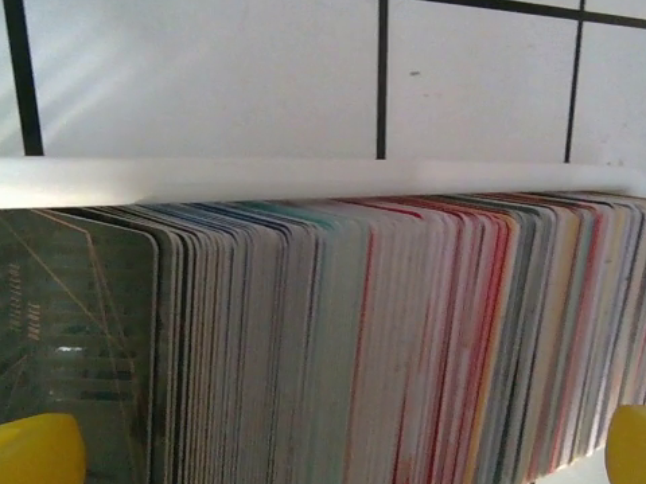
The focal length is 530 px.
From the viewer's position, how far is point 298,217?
10.6cm

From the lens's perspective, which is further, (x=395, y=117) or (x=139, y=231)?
(x=395, y=117)

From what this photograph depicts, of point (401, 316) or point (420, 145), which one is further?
point (420, 145)

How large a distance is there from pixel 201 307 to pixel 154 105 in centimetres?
6.6

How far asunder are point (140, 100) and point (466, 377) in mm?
106

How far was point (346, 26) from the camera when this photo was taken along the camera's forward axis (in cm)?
15.7

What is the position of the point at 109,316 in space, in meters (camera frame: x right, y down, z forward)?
(-0.037, 0.013, 0.093)

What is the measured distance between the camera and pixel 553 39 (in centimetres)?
20.5

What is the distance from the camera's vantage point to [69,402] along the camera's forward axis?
0.103 m

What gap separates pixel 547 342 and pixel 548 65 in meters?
0.117

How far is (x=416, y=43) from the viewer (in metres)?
0.172

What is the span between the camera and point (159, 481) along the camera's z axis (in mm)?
94

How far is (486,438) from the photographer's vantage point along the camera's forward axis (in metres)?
0.141

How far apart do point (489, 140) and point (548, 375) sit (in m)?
0.090

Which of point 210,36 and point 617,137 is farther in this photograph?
point 617,137

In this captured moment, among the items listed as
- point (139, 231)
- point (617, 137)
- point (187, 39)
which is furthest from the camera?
point (617, 137)

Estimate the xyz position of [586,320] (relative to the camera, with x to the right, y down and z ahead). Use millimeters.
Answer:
(78, 23, 155)

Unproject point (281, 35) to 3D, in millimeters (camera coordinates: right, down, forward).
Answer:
(-11, -57, 147)

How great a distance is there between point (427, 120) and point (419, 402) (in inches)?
3.87

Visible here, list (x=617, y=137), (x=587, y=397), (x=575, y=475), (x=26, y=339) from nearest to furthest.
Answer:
(x=26, y=339) < (x=587, y=397) < (x=617, y=137) < (x=575, y=475)

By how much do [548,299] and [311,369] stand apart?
0.074 metres

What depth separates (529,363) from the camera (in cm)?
14.4

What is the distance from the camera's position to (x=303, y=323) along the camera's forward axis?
0.103m
